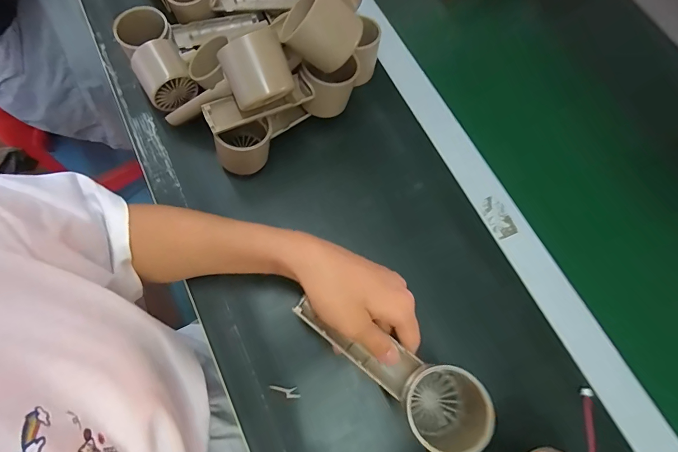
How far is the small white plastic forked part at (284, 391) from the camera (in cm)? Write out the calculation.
Opposite edges: (270, 389), (298, 392)
Physical size ≈ 2.6 cm
Apparent size = √((298 - 270)² + (392 - 389)²) = 28 px
Focal length ≈ 370 px
Distance = focal length × physical size / apparent size = 370 × 2.6 / 28 = 34.4 cm
